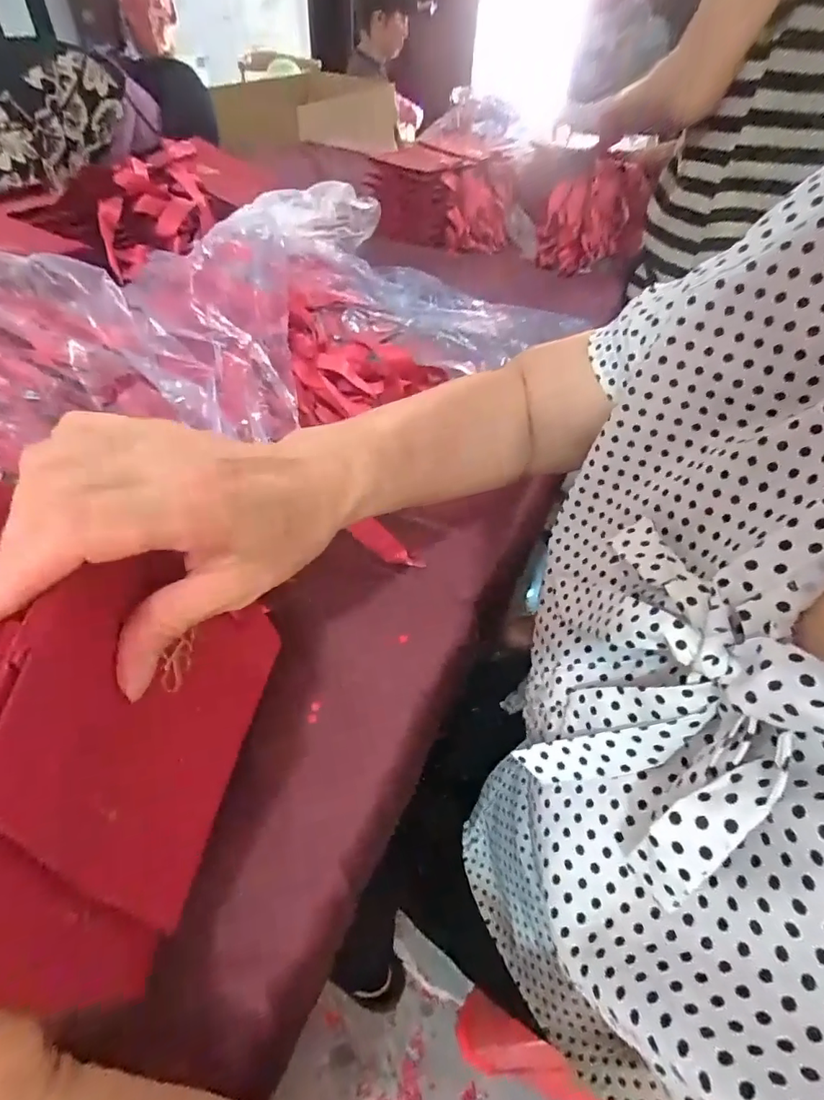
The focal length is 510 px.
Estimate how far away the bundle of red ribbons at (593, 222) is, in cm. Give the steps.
Opposite edges: (590, 165), (590, 269)
True span: about 16.2 cm
Apparent span = 269 - 165 = 104 px
Depth = focal length * true span / apparent span = 510 * 16.2 / 104 = 79.4 cm
